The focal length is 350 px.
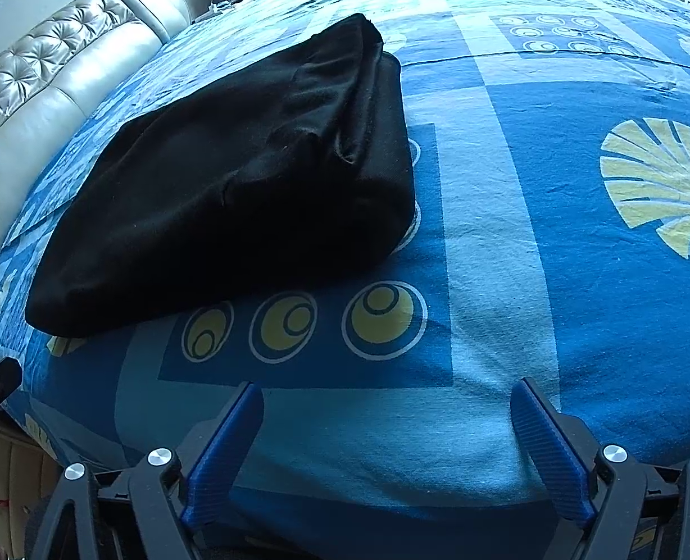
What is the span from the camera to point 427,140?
0.188 m

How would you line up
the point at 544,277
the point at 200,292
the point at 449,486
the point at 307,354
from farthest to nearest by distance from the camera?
the point at 200,292 → the point at 307,354 → the point at 544,277 → the point at 449,486

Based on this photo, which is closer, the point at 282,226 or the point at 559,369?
the point at 559,369

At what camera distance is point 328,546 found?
0.101 metres

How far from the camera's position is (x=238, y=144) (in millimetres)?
170

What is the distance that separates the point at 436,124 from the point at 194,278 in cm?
16.4

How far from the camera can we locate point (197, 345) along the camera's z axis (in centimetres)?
16.6

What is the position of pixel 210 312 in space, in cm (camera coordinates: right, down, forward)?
(-7.2, 1.7, 17.4)

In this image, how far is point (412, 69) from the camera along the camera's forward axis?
243 millimetres

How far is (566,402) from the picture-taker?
9.6cm

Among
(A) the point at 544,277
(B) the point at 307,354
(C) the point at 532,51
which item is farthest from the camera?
(C) the point at 532,51

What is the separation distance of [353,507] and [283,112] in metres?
0.184

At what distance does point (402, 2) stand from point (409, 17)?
11.6cm

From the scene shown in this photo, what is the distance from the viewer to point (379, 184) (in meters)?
0.124

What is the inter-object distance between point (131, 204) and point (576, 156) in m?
0.267

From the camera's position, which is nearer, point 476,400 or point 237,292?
point 476,400

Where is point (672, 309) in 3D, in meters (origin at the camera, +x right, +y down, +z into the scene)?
(0.130, 0.010, 0.091)

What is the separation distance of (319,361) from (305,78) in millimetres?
154

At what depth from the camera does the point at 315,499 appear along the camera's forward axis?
0.111 m

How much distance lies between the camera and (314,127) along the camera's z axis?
12.8 centimetres

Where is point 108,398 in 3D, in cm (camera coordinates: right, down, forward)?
(-15.3, 7.1, 17.1)

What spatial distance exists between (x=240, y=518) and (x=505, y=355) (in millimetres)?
130

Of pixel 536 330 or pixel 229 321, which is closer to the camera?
pixel 536 330
